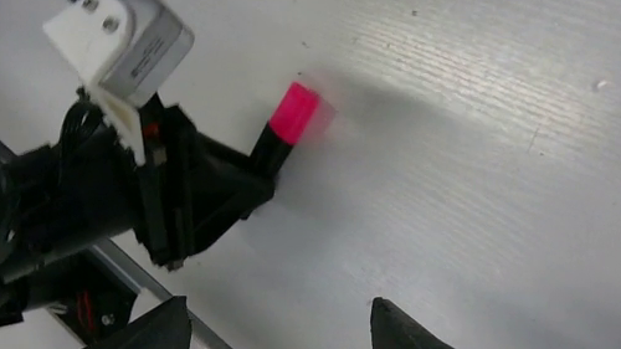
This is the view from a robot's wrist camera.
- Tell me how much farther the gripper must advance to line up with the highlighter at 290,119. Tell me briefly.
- Roughly 18.6 centimetres ahead of the tips.
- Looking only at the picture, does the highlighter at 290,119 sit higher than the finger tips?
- Yes.
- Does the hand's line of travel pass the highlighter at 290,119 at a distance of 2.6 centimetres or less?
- No
